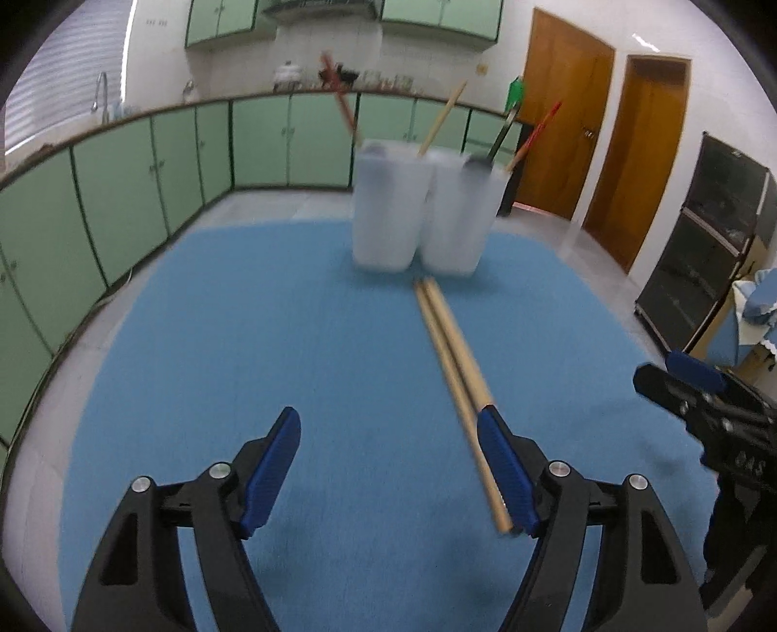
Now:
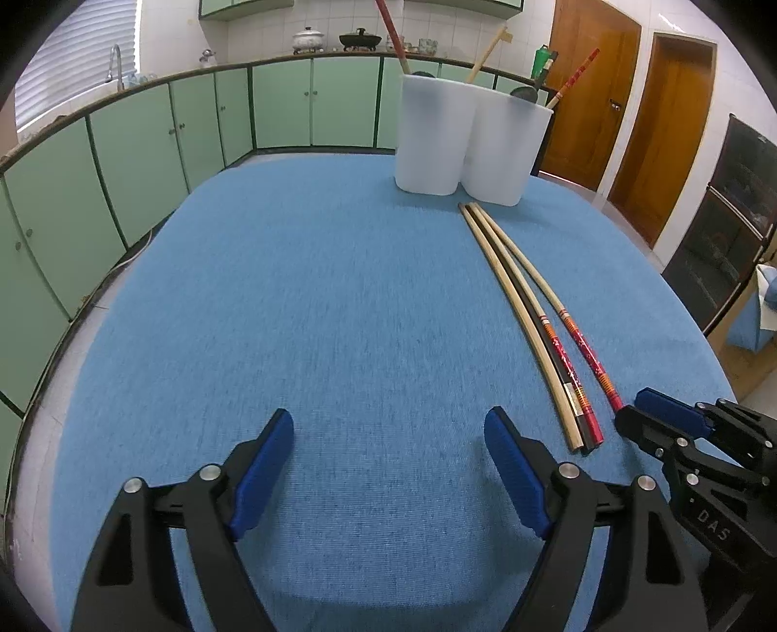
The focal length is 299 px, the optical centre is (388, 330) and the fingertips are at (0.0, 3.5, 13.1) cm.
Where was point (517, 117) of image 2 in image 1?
[471, 189]
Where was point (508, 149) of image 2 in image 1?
[464, 217]
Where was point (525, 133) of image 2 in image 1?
[480, 202]
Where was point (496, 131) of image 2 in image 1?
[451, 202]
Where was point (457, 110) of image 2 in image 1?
[410, 187]
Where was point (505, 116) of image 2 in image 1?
[459, 189]
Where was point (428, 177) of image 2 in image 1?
[383, 252]
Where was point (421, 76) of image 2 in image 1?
[375, 155]
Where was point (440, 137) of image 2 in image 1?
[394, 214]
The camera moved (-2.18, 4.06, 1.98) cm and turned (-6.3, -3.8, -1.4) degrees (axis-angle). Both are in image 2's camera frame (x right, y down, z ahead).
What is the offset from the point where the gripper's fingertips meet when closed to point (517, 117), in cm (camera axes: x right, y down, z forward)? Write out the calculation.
Same point in image 1: (471, 189)
Lens distortion: too large to triangulate
Depth by eye ≈ 20.2 cm
Right of the camera ≈ 11.8 cm
Down from the camera ≈ -19.4 cm
Offset = (right, down, depth) - fingertips = (11.8, -19.4, 20.2) - (0.0, 3.5, 13.1) = (11.8, -22.9, 7.1) cm
If I closed now, would that point be between the fingertips? no
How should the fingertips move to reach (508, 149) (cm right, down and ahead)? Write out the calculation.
Same point in image 1: (464, 217)
Lens distortion: too large to triangulate
Depth by eye ≈ 23.0 cm
Right of the camera ≈ 11.5 cm
Down from the camera ≈ -17.3 cm
Offset = (right, down, depth) - fingertips = (11.5, -17.3, 23.0) - (0.0, 3.5, 13.1) = (11.5, -20.8, 9.9) cm
If I closed now, would that point be between the fingertips? no
